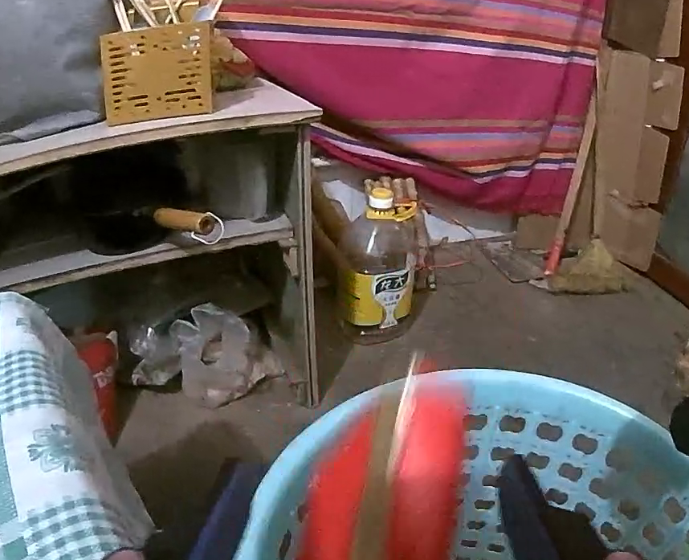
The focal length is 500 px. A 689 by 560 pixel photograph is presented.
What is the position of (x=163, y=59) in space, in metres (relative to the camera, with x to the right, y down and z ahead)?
(-0.240, -0.297, 0.584)

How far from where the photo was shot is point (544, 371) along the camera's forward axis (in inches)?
40.61

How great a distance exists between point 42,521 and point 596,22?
1571 mm

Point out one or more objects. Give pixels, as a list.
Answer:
- red packet (381, 540)

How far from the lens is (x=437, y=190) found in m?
1.279

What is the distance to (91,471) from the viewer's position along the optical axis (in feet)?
0.750

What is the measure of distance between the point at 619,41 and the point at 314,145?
101.6cm

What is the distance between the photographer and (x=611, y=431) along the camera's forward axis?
24.0 cm

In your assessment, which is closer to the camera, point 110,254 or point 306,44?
point 110,254

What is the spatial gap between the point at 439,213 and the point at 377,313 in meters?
0.481

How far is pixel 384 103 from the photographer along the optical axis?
3.488 ft

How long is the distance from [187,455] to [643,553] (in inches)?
30.02

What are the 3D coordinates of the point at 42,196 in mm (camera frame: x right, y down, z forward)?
(-573, -175, 813)

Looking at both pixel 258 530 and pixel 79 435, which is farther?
pixel 79 435

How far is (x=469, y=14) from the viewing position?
101.9 centimetres

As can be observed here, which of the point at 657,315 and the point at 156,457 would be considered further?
the point at 657,315

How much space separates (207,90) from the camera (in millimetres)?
617

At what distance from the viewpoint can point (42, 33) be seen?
534 mm
